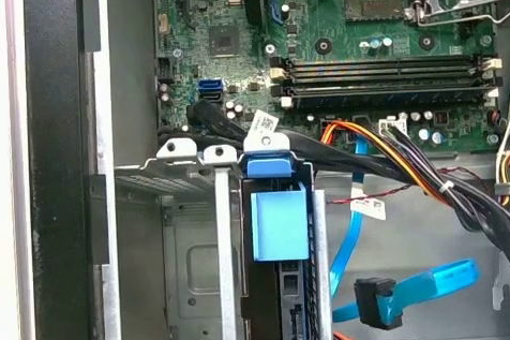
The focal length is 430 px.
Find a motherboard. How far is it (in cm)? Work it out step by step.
Location: (304, 34)
Endpoints: (156, 49), (494, 49)
Size in pixels = 494 - 156 = 338 px
True size ≈ 24.3 cm
Distance from the camera = focal length · true size / size in pixels = 430 · 24.3 / 338 = 30.9 cm
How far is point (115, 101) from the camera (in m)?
0.214
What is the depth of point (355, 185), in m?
0.259
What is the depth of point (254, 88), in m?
0.302
